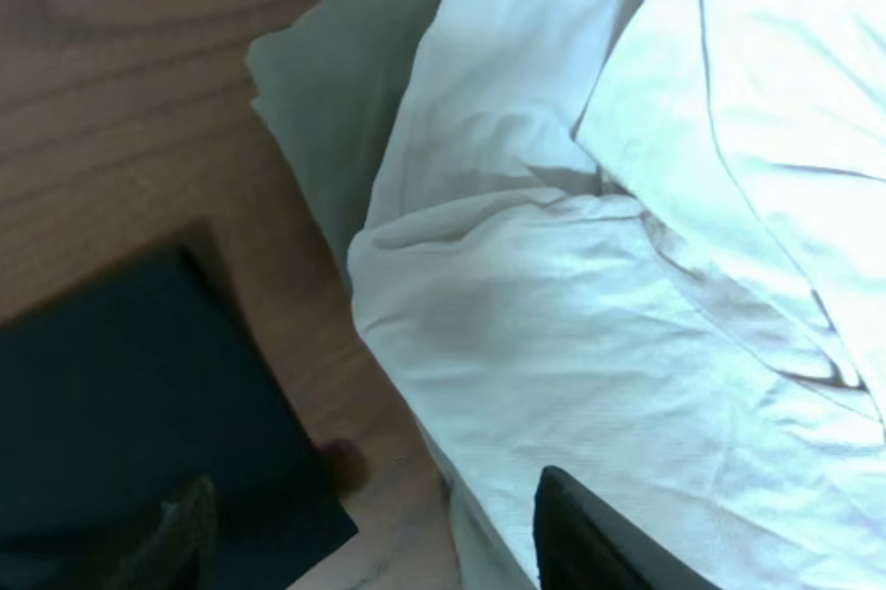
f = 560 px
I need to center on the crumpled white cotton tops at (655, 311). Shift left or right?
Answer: right
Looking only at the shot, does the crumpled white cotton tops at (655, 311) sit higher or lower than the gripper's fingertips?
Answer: higher
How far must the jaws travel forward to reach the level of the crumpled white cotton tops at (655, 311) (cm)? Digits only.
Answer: 7.4
